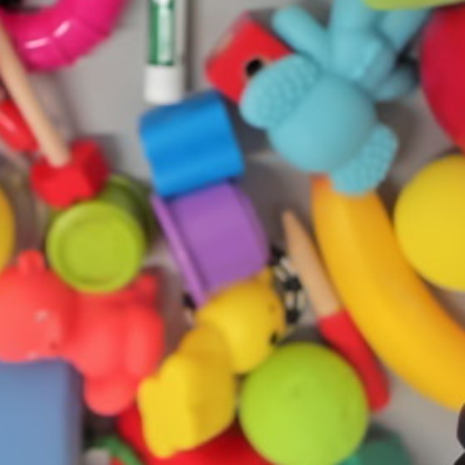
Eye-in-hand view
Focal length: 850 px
If this image were projected onto a thin translucent screen, which side of the banana would the blue foam block at pixel (2,425) seem to be on, left or right, to someone standing behind the screen?
Answer:
right
If a tool must reach the green ball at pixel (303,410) from the side not facing the blue foam block at pixel (2,425), is that left or right, from the camera's view?
Answer:
right
If the green ball is struck on the side facing toward the banana, which way does it get knocked from the camera's view, left or right?
Answer:
left
